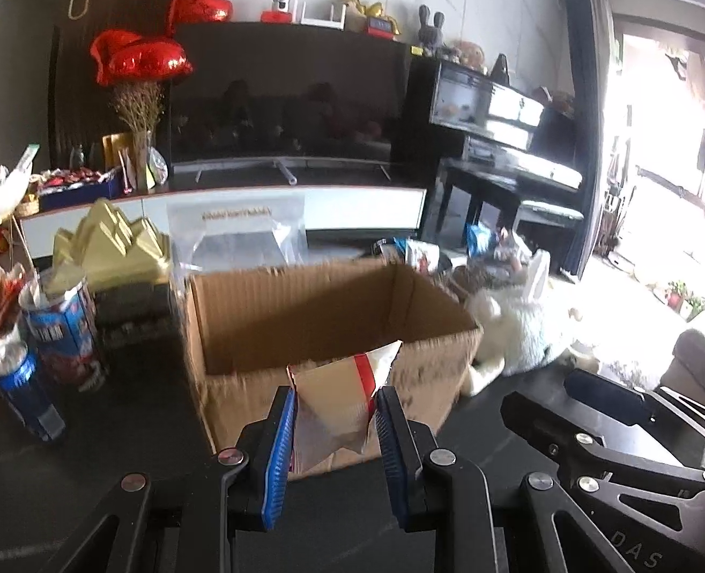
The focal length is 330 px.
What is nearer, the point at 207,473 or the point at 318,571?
the point at 207,473

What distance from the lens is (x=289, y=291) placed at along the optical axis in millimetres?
334

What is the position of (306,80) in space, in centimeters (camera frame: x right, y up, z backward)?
(-20.5, 99.6, -135.1)

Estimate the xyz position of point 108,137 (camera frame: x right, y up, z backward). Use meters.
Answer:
(-1.103, 0.722, -1.095)

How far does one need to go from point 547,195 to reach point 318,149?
1398mm

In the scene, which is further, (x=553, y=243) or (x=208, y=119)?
(x=553, y=243)

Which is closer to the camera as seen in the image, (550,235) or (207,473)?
(207,473)

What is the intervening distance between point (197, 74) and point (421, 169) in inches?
47.86

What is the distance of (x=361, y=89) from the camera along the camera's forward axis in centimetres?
146.5

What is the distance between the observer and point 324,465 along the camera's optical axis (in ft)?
0.90

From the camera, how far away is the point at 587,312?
5.348ft

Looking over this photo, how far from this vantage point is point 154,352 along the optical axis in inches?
13.33

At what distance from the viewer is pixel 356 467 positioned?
29.5cm

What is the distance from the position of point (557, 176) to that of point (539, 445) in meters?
2.14

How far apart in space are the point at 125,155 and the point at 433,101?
4.924 ft

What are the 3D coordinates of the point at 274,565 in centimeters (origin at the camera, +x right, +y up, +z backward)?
(-6.2, -23.0, -19.4)

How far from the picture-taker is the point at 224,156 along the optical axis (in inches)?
55.80

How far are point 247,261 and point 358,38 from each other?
4.765ft

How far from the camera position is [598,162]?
5.290 ft

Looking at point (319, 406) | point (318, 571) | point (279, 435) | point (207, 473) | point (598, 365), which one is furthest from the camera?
point (598, 365)

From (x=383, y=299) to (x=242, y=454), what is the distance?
32.5 cm

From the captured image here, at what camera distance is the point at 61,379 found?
26.5cm

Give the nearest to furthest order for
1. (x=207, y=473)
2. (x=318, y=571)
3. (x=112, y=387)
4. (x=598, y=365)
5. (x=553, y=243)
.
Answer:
(x=207, y=473) → (x=318, y=571) → (x=112, y=387) → (x=598, y=365) → (x=553, y=243)
